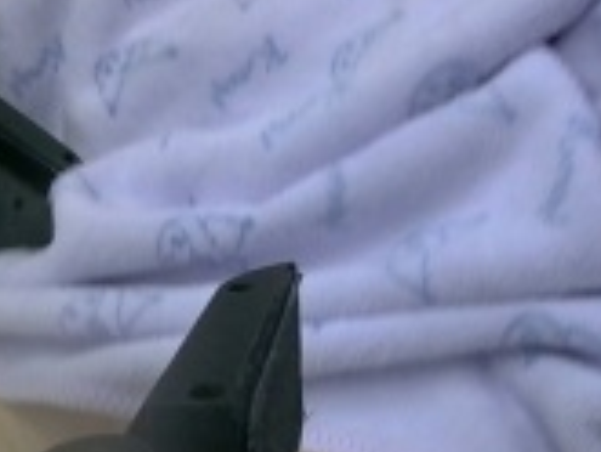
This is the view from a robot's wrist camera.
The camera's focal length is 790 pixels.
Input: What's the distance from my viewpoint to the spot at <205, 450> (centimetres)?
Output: ~7.3 centimetres
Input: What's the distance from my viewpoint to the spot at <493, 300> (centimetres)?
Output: ~17.1 centimetres
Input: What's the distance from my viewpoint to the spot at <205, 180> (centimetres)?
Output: ~21.6 centimetres
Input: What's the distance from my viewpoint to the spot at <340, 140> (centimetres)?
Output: ~20.4 centimetres
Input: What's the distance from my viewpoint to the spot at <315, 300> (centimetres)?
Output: ~18.6 centimetres
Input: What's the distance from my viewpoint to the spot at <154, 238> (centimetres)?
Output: ~20.5 centimetres
